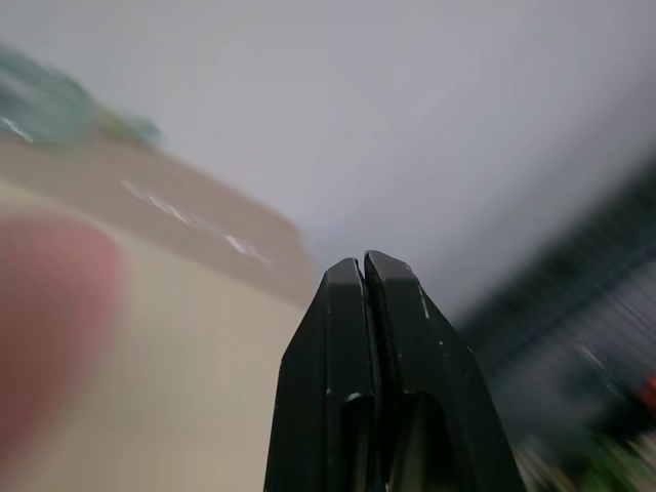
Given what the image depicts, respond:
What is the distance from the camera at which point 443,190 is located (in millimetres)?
768

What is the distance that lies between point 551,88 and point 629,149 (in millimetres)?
224

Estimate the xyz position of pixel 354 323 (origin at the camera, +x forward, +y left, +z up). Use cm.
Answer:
(6.8, -0.6, -1.3)

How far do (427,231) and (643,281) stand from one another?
1.271ft

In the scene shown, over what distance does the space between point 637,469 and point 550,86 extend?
0.845 metres

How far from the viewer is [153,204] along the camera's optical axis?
1.686 ft

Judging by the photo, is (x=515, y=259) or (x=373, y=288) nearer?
(x=373, y=288)

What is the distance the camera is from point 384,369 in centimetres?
6.3

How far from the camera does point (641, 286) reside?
717 mm

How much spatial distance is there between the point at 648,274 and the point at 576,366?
20.8 centimetres

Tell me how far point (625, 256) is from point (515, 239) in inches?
7.71

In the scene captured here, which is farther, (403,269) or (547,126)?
(547,126)

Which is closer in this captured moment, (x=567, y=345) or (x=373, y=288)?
(x=373, y=288)

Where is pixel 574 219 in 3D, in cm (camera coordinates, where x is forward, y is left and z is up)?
(83.3, -52.7, 5.2)

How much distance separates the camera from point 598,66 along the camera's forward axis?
71.5cm

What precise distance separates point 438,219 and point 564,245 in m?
0.267

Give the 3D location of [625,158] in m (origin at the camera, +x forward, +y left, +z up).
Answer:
(0.794, -0.606, 0.171)

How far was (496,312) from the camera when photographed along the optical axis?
84.9 cm

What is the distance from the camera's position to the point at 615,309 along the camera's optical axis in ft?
2.370

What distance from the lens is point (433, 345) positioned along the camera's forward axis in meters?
0.063

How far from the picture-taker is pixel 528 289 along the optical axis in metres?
0.825
